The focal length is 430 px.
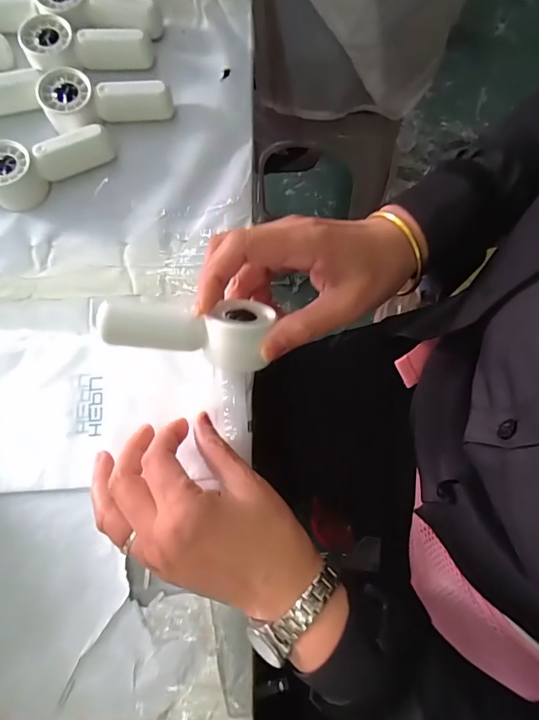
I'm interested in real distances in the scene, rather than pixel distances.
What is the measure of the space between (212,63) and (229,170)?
115 millimetres

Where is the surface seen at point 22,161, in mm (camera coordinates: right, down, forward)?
(-205, -164, 362)

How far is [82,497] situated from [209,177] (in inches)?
11.42

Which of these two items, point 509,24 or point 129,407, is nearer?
point 129,407

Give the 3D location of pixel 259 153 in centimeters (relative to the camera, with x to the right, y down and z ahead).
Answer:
(-2.1, -41.9, 87.8)

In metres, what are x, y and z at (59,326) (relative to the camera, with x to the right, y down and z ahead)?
(-0.174, -0.027, 0.357)

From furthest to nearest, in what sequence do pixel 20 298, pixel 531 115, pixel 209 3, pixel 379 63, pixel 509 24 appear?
pixel 509 24, pixel 379 63, pixel 209 3, pixel 20 298, pixel 531 115

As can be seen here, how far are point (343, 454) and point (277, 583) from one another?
0.23 meters

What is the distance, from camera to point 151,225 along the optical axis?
379 millimetres

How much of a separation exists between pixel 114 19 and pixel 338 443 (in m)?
0.46

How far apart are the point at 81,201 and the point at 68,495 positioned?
25.4 cm

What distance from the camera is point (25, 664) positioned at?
0.30 metres

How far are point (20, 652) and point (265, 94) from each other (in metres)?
0.76

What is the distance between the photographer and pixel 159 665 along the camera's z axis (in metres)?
0.29

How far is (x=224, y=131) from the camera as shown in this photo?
0.40m

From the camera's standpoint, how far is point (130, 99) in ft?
1.26

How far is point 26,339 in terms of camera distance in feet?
1.16

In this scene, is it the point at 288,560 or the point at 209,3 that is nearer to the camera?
the point at 288,560

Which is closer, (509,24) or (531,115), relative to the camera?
(531,115)

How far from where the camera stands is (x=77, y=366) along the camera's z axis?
346mm

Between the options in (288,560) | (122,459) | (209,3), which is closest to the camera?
(288,560)

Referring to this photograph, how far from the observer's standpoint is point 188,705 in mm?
294

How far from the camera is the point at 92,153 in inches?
14.94
